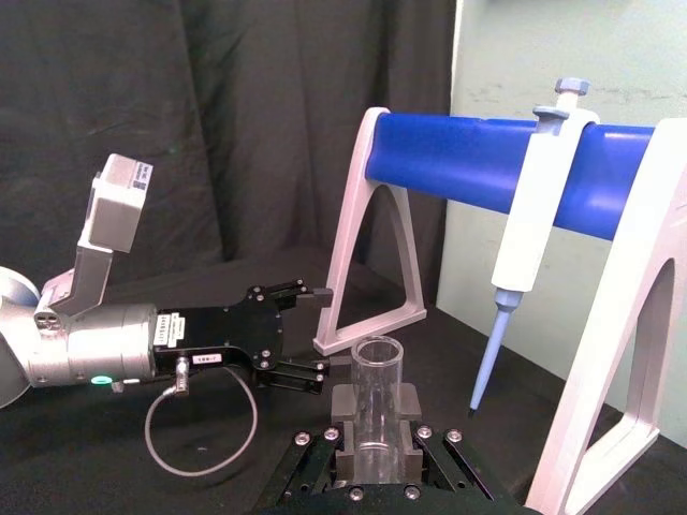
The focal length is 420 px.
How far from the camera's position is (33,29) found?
0.54 meters

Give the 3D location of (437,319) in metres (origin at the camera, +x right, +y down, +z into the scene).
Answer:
(0.131, 0.085, 0.587)

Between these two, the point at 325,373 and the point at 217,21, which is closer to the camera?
the point at 325,373

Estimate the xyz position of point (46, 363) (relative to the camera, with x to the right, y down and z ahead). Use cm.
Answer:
(-20.3, 7.2, 28.6)

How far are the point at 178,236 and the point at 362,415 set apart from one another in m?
0.66

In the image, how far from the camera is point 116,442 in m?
0.38

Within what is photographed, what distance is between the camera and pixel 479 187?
341 mm

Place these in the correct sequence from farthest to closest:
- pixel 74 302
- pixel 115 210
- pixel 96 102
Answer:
1. pixel 96 102
2. pixel 74 302
3. pixel 115 210

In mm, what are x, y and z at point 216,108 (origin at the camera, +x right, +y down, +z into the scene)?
(-210, -248, 699)

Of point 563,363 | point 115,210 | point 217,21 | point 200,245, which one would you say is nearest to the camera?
point 115,210

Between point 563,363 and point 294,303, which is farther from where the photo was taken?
point 563,363

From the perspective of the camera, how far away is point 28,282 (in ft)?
1.09

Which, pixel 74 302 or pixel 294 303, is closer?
pixel 74 302

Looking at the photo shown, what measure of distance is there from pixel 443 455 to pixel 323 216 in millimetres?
753

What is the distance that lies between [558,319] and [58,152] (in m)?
0.88

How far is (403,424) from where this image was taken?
0.462ft

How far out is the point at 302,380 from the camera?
326mm

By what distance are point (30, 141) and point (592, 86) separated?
82.3 cm

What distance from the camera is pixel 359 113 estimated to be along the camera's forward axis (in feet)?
2.64

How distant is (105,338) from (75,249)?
1.478 feet

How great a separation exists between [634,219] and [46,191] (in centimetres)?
71.4

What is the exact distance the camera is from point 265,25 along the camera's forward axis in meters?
0.68

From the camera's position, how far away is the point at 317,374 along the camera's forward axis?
326 millimetres
